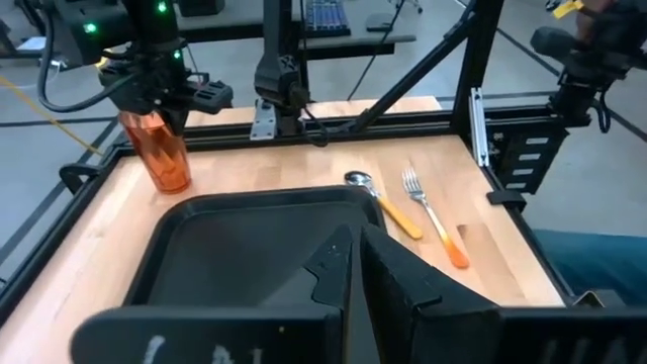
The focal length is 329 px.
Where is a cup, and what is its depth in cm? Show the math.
Position in the image: (163, 152)
Endpoints: (140, 157), (181, 137)
Span in pixels = sqrt((181 - 140)**2 + (157 - 137)**2) = 46 px
Real span ~ 7.1 cm
Depth = focal length * real span / span in pixels = 329 * 7.1 / 46 = 50.8 cm
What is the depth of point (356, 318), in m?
0.403
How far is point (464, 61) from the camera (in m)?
0.611
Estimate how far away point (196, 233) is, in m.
0.521
